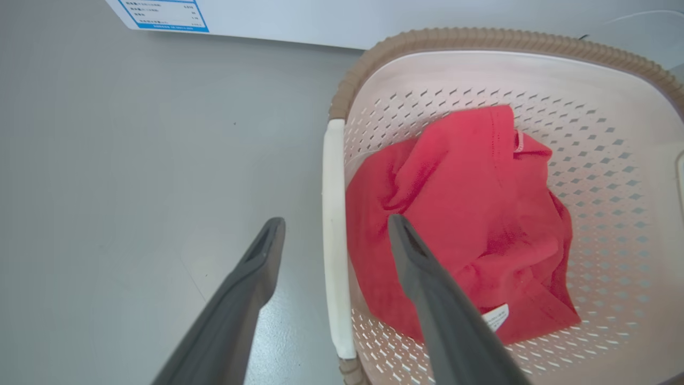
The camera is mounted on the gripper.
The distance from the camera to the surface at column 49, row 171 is 0.183 metres.
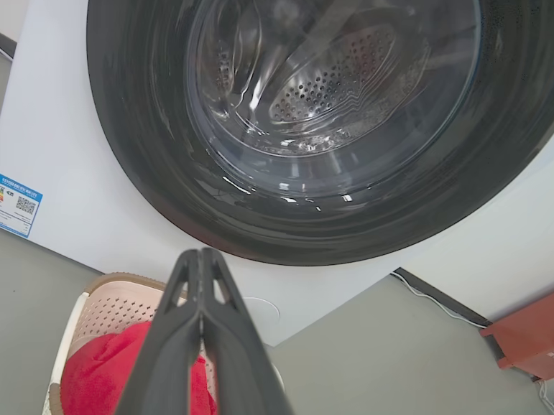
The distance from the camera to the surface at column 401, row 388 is 0.945 metres.
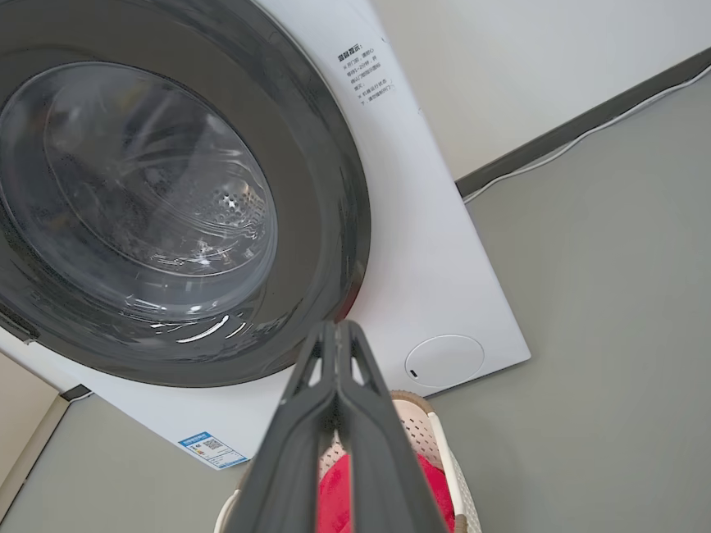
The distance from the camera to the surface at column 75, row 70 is 0.318 metres.
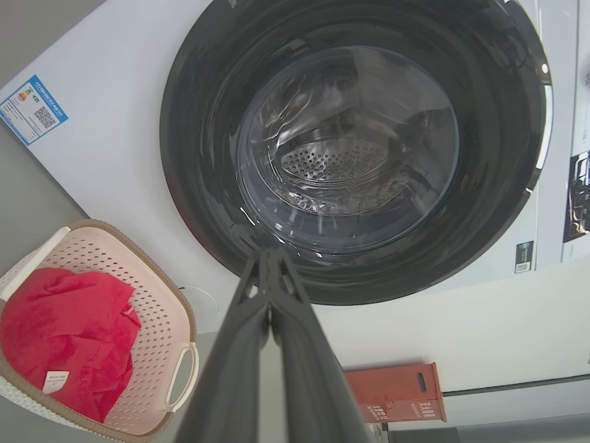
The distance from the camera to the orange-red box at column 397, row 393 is 1.349 metres.
